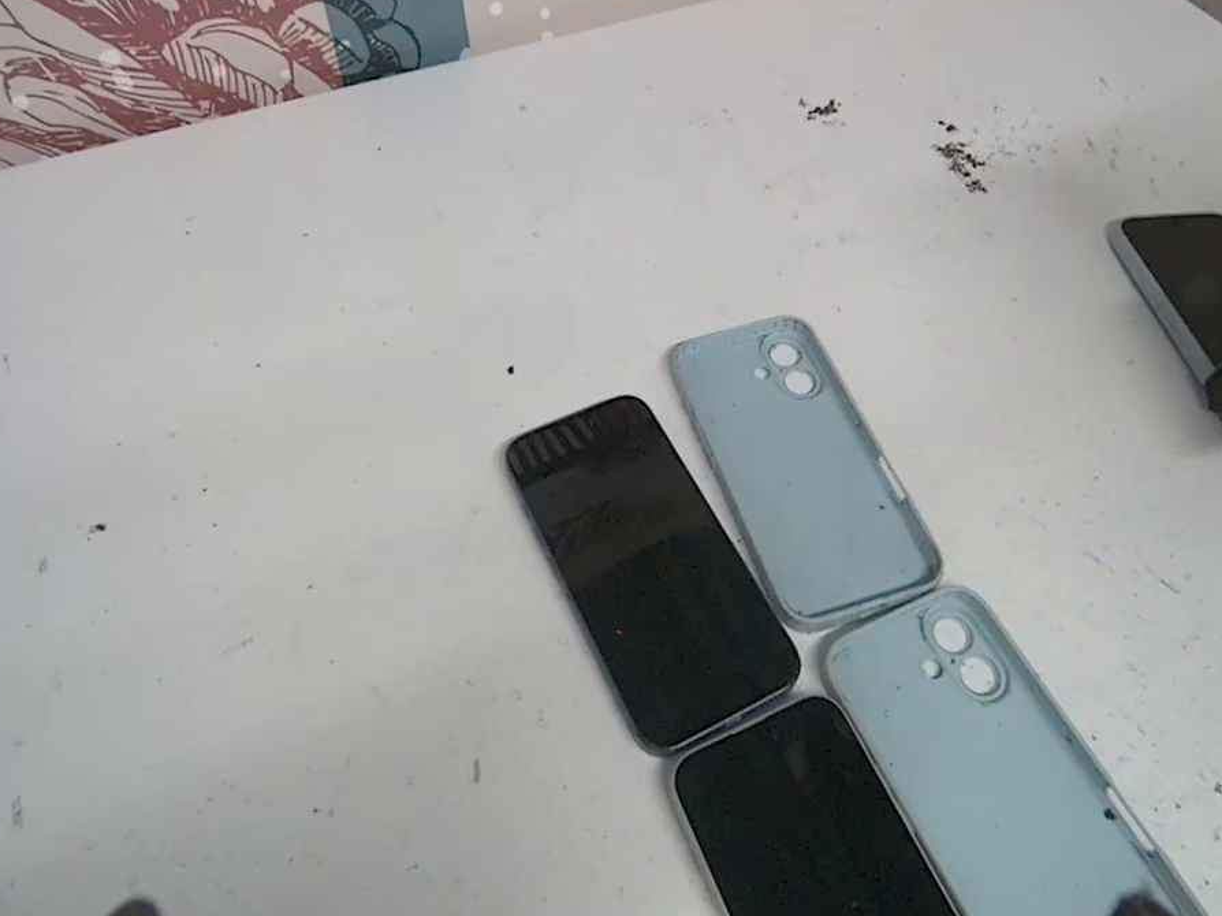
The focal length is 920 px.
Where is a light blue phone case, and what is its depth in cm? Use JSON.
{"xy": [839, 546], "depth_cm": 40.0}
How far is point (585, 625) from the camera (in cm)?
36.8
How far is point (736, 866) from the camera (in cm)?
31.4
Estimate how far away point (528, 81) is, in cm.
60.0
